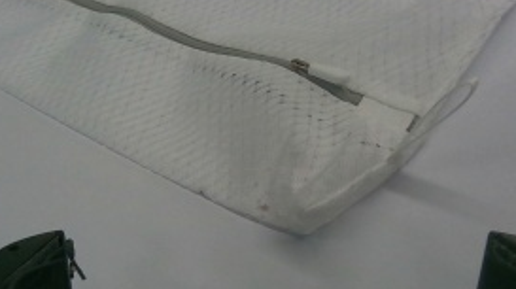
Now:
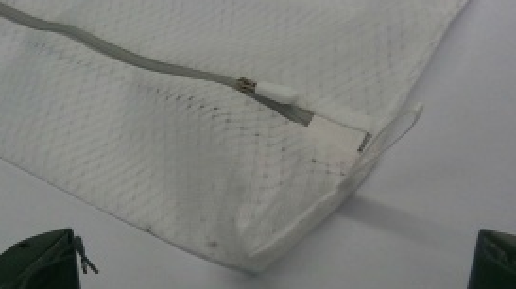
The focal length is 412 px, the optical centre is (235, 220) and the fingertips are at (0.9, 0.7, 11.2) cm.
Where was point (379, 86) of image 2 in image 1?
[428, 72]
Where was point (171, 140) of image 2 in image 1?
[225, 113]
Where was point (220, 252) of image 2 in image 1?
[270, 214]
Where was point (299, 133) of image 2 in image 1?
[349, 111]
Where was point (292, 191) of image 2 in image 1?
[344, 159]
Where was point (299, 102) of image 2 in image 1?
[350, 85]
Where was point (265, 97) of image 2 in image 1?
[317, 77]
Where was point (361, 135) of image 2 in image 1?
[410, 116]
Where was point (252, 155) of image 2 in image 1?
[305, 127]
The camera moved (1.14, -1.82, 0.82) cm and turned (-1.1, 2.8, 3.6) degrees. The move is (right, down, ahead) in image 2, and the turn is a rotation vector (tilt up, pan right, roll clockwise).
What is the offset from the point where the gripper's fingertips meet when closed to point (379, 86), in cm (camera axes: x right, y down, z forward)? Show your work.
Same point in image 1: (428, 72)
Lens distortion: small
Corrected for the turn = (428, 72) rotated by (1.1, -2.8, -3.6) degrees = (396, 55)
Parallax in y = 55 - 86 = -31 px
Pixels from centre = 55 - 220 = -165 px
Depth = (focal length · move down - pixels from centre · move ahead) / parallax = (412 · (-1.82) - (-165) · 0.82) / (-31) = (-749.84 - (-135.3)) / (-31) = -614.54 / (-31) = 19.8 cm
Right of the camera = (x - centre x) · depth / focal length = (379 - 235) · 19.8 / 412 = 6.9 cm
Down from the camera = (y - centre y) · depth / focal length = (86 - 220) · 19.8 / 412 = -6.4 cm
From the fingertips = (right, down, depth) - fingertips = (6.9, -6.4, 19.8) - (0.9, 0.7, 11.2) = (6.0, -7.1, 8.6) cm
Would closing now pinch that exact spot? no
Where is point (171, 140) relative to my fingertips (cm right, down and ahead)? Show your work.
Same point in image 1: (225, 113)
Lens distortion: small
Corrected for the turn = (225, 113) rotated by (1.1, -2.8, -3.6) degrees = (198, 106)
Parallax in y = 106 - 140 = -34 px
Pixels from centre = 106 - 220 = -114 px
Depth = (focal length · move down - pixels from centre · move ahead) / parallax = (412 · (-1.82) - (-114) · 0.82) / (-34) = (-749.84 - (-93.48)) / (-34) = -656.36 / (-34) = 19.3 cm
Right of the camera = (x - centre x) · depth / focal length = (171 - 235) · 19.3 / 412 = -3.0 cm
Down from the camera = (y - centre y) · depth / focal length = (140 - 220) · 19.3 / 412 = -3.7 cm
From the fingertips = (right, down, depth) - fingertips = (-3.0, -3.7, 19.3) - (0.9, 0.7, 11.2) = (-3.9, -4.4, 8.1) cm
Would closing now pinch that exact spot? no
